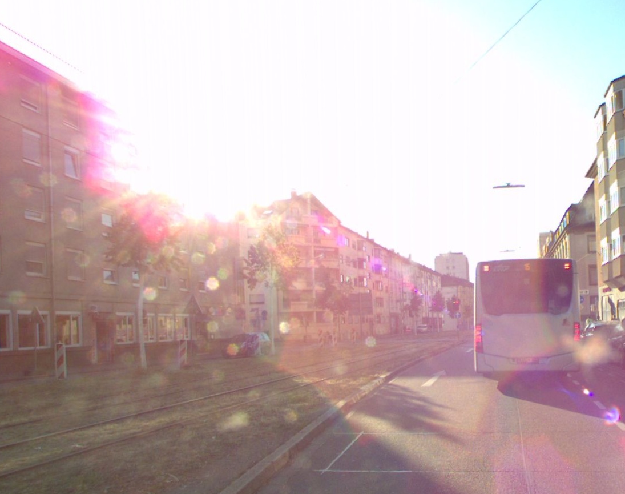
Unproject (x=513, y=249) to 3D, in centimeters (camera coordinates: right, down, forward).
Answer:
(1978, 1, 5189)

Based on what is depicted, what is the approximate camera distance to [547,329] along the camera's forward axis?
38.7 feet

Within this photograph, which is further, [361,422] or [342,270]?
[342,270]

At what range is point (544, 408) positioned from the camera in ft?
29.6

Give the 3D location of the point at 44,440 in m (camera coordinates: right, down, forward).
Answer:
(-3.69, 2.80, 8.93)

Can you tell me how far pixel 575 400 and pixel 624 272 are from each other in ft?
74.7

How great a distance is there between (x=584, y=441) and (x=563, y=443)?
0.27 m

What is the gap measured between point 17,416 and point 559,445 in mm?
10540

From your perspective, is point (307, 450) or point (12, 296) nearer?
point (307, 450)

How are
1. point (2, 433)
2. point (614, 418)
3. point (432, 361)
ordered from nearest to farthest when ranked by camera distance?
point (614, 418), point (2, 433), point (432, 361)

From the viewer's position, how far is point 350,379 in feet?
49.5

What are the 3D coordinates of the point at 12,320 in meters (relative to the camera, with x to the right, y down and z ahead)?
(-13.22, 3.62, 29.80)

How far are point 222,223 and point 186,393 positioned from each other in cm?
3524

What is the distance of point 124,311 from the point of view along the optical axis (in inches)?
1458

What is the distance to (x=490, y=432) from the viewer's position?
7.23 meters

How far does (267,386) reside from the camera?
607 inches

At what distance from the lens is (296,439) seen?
23.4ft

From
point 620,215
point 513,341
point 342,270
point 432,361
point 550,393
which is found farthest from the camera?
point 342,270

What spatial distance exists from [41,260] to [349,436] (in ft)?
90.7

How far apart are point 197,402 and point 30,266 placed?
22396 millimetres

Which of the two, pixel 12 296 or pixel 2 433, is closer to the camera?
pixel 2 433

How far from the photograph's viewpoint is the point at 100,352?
3744cm

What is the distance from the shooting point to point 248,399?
12651 millimetres
